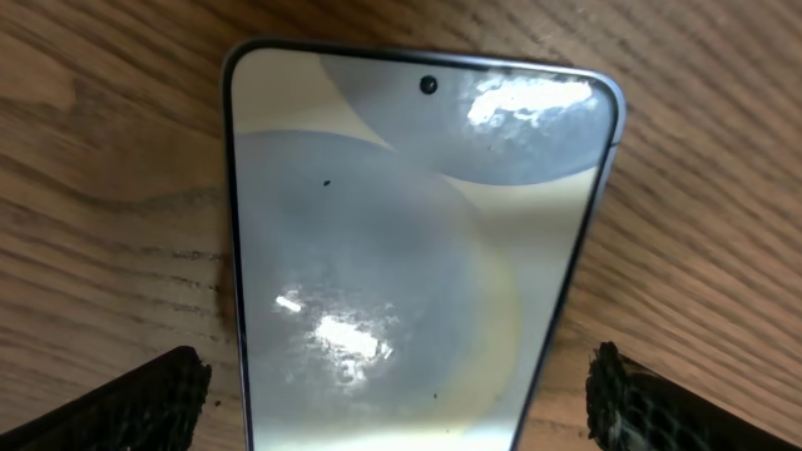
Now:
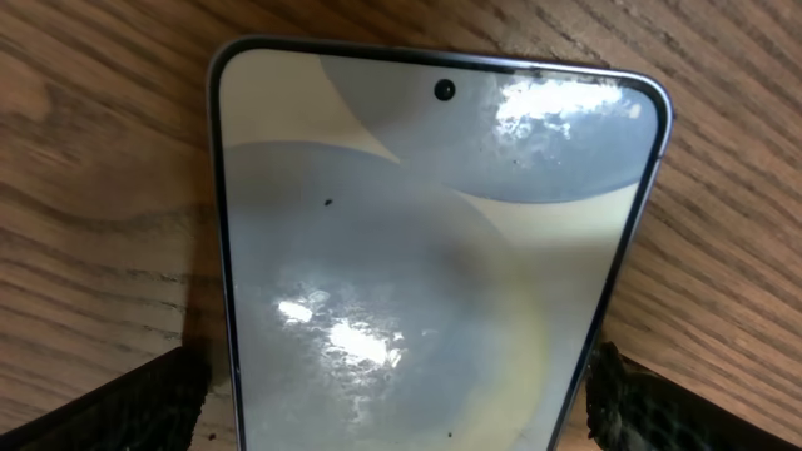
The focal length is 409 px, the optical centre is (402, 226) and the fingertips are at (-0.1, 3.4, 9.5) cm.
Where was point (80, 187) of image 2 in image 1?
[101, 171]
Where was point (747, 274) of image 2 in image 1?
[696, 250]
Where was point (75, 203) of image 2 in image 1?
[96, 186]
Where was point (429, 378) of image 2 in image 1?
[416, 344]
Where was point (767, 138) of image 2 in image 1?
[709, 128]
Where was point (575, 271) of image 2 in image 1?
[543, 245]
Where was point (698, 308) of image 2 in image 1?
[655, 280]
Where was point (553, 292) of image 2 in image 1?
[524, 264]
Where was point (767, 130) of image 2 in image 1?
[709, 122]
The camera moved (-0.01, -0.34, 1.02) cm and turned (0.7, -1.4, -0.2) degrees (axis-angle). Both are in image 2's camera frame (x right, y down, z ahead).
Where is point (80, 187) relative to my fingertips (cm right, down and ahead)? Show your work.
Match in image 1: (101, 171)
Lens distortion: small
Without the rotation = (101, 171) rotated by (-0.7, 1.4, 0.2) degrees = (117, 176)
Parallax in x = 117 - 80 = 37 px
Pixels from centre = 117 - 402 = -285 px
Depth = (focal length · move right - pixels from centre · move ahead) / parallax = (409 · (-0.01) - (-285) · 1.02) / 37 = (-4.09 - (-290.7)) / 37 = 286.61 / 37 = 7.7 cm
Right of the camera = (x - centre x) · depth / focal length = (80 - 402) · 7.7 / 409 = -6.1 cm
Down from the camera = (y - centre y) · depth / focal length = (187 - 226) · 7.7 / 409 = -0.7 cm
Offset = (right, down, depth) - fingertips = (-6.1, -0.7, 7.7) - (-0.1, 3.4, 9.5) = (-6.0, -4.1, -1.8) cm
Between the fingers? no
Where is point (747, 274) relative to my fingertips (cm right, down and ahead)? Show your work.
Match in image 1: (696, 250)
Lens distortion: small
Without the rotation = (696, 250) rotated by (-0.7, 1.4, 0.2) degrees = (712, 257)
Parallax in x = 712 - 747 = -35 px
Pixels from centre = 712 - 402 = 310 px
Depth = (focal length · move right - pixels from centre · move ahead) / parallax = (409 · (-0.01) - 310 · 1.02) / (-35) = (-4.09 - 316.2) / (-35) = -320.29 / (-35) = 9.2 cm
Right of the camera = (x - centre x) · depth / focal length = (747 - 402) · 9.2 / 409 = 7.8 cm
Down from the camera = (y - centre y) · depth / focal length = (274 - 226) · 9.2 / 409 = 1.1 cm
Offset = (right, down, depth) - fingertips = (7.8, 1.1, 9.2) - (-0.1, 3.4, 9.5) = (7.9, -2.3, -0.3) cm
Between the fingers? no
